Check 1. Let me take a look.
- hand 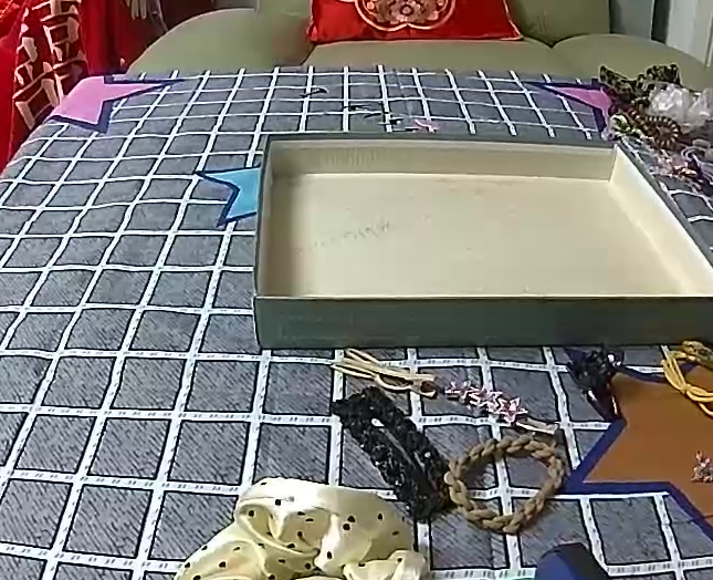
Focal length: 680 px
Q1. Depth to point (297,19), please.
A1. 131.9 cm or so.

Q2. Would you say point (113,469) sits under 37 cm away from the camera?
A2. Yes

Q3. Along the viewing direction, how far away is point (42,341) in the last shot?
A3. It's about 36.6 cm away.

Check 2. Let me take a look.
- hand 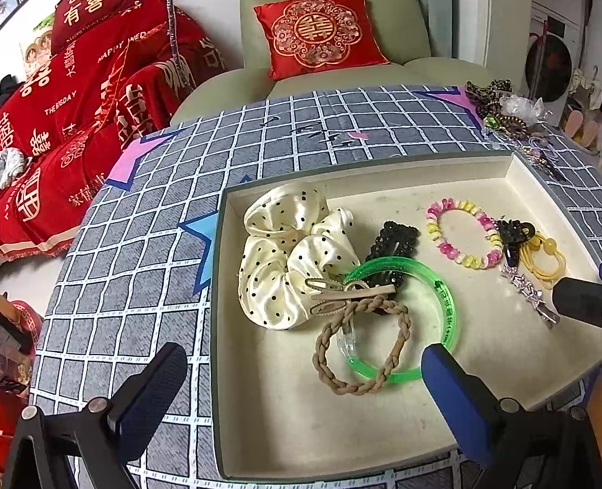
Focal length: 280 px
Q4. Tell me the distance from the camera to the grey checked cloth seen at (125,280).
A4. Depth: 22.8 cm.

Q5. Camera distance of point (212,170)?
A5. I'd estimate 31.3 cm.

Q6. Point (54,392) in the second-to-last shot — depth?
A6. That's 33.4 cm.

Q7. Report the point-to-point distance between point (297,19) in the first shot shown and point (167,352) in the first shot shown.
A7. About 112.4 cm apart.

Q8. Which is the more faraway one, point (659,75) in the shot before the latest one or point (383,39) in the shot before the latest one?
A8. Point (383,39) in the shot before the latest one is deeper.

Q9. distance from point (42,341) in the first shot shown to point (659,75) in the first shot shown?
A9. I'd say 66.9 cm.

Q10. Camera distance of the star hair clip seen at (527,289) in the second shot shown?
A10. Roughly 16.0 cm.

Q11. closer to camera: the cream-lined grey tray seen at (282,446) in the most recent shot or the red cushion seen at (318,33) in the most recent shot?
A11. The cream-lined grey tray is nearer the lens.

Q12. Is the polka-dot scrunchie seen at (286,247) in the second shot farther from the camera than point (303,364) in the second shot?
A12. Yes

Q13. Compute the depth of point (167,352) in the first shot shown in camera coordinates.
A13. 36.1 cm, roughly.

